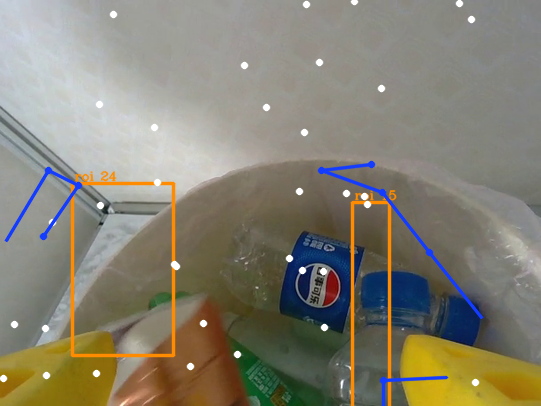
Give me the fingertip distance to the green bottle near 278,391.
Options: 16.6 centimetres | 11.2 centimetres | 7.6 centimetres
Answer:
11.2 centimetres
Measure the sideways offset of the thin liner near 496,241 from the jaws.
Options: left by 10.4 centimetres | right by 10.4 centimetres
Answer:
right by 10.4 centimetres
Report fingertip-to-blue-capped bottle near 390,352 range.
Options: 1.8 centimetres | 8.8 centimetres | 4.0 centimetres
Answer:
8.8 centimetres
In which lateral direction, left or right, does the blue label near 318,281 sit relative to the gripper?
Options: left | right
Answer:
right
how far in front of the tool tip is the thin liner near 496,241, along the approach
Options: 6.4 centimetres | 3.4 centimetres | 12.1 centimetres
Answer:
6.4 centimetres
